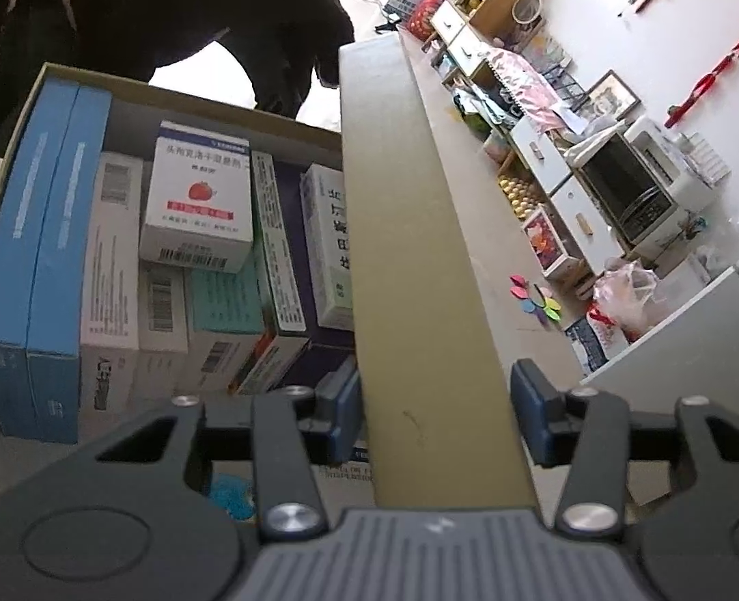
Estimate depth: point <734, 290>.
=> 118.6 cm.
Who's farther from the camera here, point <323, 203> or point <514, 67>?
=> Point <514, 67>.
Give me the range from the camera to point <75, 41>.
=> 61.3 cm.
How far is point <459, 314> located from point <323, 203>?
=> 17.1 cm.
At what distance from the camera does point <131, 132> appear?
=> 27.8 cm.
